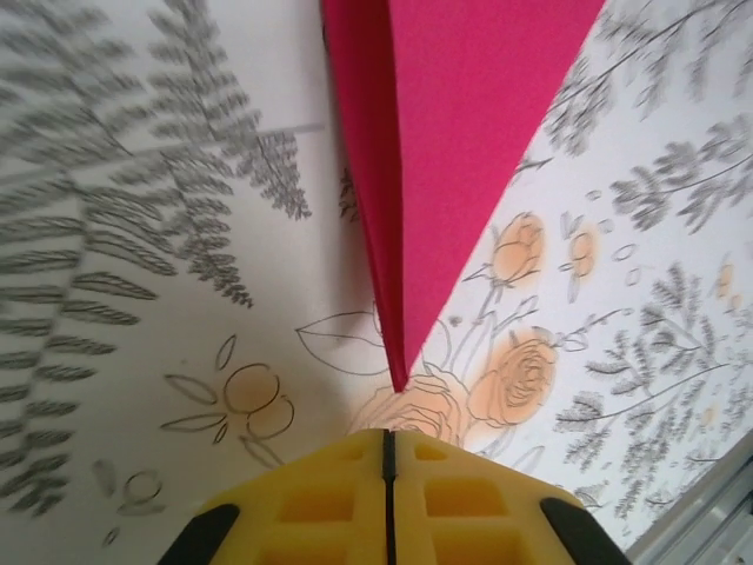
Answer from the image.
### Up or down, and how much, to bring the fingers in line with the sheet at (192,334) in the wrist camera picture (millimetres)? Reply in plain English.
In the tool frame, the up-or-down offset from the tool line to the sheet at (192,334) is 29 millimeters up.

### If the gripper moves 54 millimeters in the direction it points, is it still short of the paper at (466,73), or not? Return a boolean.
False

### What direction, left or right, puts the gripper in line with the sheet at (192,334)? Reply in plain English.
The sheet at (192,334) is positioned to the gripper's left.

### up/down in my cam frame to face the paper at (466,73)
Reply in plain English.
In the gripper's camera frame, the direction toward the paper at (466,73) is up.

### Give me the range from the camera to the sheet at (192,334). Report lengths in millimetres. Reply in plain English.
The sheet at (192,334) has a depth from the camera of 79 millimeters.

